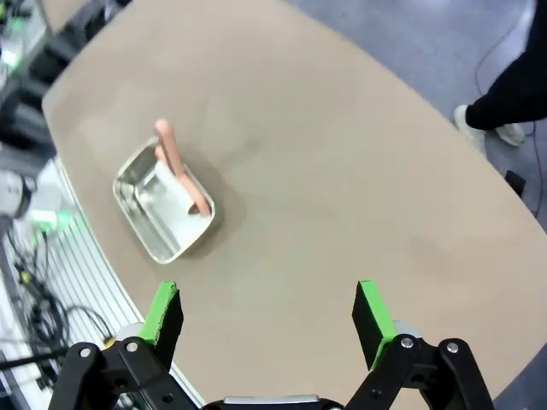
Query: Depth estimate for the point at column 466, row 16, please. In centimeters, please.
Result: 127 cm
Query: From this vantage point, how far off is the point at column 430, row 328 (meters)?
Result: 0.38 m
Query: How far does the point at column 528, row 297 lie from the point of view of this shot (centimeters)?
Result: 35 cm
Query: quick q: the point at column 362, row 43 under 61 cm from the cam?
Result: no
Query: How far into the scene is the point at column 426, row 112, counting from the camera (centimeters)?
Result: 43 cm
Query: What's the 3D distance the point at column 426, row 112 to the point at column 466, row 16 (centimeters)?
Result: 152 cm
